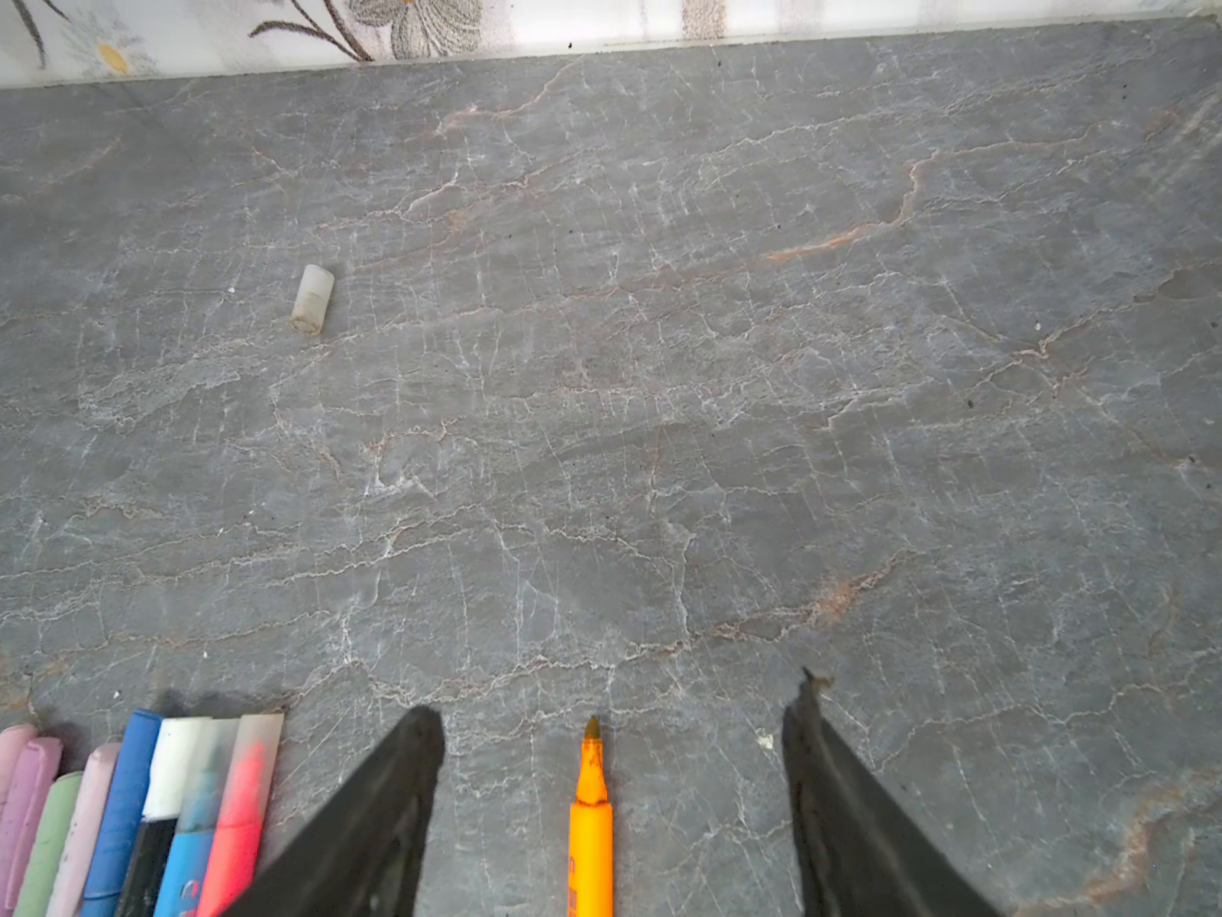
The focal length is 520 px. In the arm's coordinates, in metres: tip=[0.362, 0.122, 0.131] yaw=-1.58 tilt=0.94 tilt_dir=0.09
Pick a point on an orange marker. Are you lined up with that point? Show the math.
Orange marker: pixel (588, 880)
Where the gripper would land if lowered straight down: (640, 735)
Gap right in the picture ≈ -0.018 m
Gap up in the picture ≈ -0.039 m
Picture right, in the arm's axes = (cos(yaw), sin(yaw)) = (cos(-1.58), sin(-1.58)) = (-0.009, -1.000)
Picture up, in the arm's axes = (-sin(yaw), cos(yaw)) = (1.000, -0.009)
Move = gap right * picture right + gap up * picture up = -0.018 * (-0.009, -1.000) + (-0.039) * (1.000, -0.009) = (-0.039, 0.018) m
New position = tip + move = (0.362, 0.122) + (-0.039, 0.018) = (0.323, 0.140) m
Distance to move = sqrt((-0.039)^2 + 0.018^2) = 0.043 m
Lined up (within 0.02 m)? 0.043 >= 0.02, so no
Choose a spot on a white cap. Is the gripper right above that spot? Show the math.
White cap: pixel (181, 730)
Where the gripper would land if lowered straight down: (640, 735)
Gap right in the picture ≈ -0.181 m
Gap up in the picture ≈ 0.000 m
Picture right, in the arm's axes = (cos(yaw), sin(yaw)) = (cos(-1.58), sin(-1.58)) = (-0.009, -1.000)
Picture up, in the arm's axes = (-sin(yaw), cos(yaw)) = (1.000, -0.009)
Move = gap right * picture right + gap up * picture up = -0.181 * (-0.009, -1.000) + 0.000 * (1.000, -0.009) = (0.002, 0.181) m
New position = tip + move = (0.362, 0.122) + (0.002, 0.181) = (0.364, 0.303) m
Distance to move = sqrt(0.002^2 + 0.181^2) = 0.181 m
Lined up (within 0.02 m)? 0.181 >= 0.02, so no
